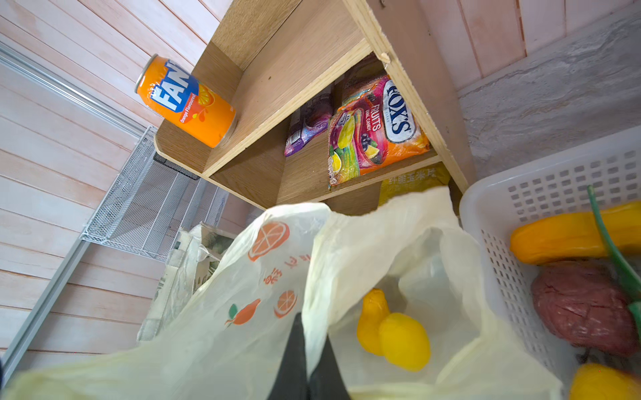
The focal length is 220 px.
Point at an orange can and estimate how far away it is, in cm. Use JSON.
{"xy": [172, 92], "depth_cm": 27.1}
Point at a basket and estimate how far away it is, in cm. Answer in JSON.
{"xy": [539, 189], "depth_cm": 24.9}
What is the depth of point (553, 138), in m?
0.320
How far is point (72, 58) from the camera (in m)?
0.590
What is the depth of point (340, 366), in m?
0.179
